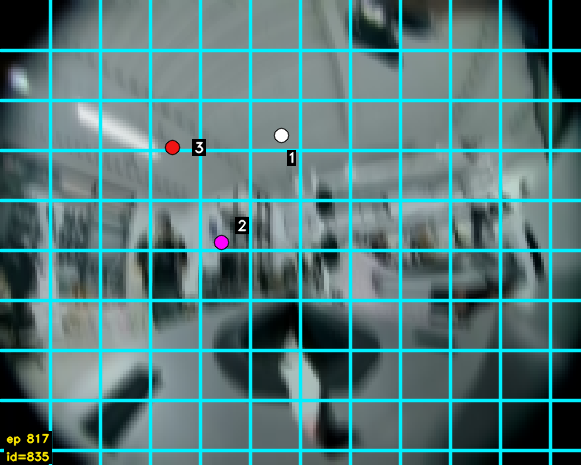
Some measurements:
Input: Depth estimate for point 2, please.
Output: 4.09 m
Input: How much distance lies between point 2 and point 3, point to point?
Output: 3.08 m
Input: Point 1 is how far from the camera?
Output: 1.73 m
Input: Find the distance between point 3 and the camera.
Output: 1.53 m
